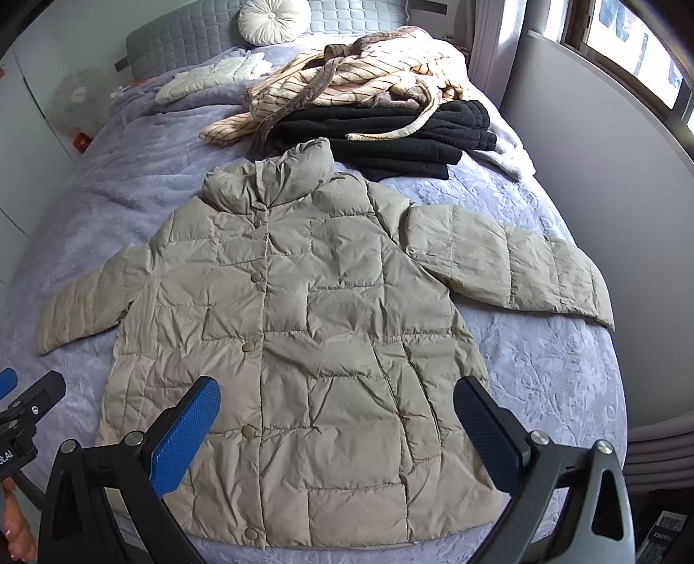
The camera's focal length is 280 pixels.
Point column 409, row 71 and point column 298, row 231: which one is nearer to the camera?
point column 298, row 231
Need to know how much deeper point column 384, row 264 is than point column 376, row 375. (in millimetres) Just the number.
79
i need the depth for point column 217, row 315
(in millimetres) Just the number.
338
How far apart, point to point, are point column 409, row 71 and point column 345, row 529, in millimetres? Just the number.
766
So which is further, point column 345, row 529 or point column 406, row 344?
point column 406, row 344
